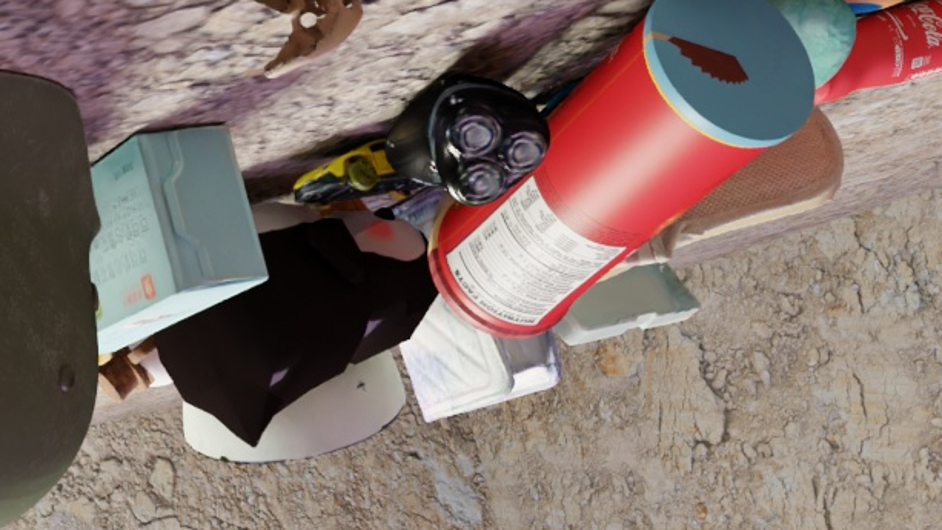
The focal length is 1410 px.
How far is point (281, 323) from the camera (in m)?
0.780
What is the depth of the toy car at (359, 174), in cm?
76.9
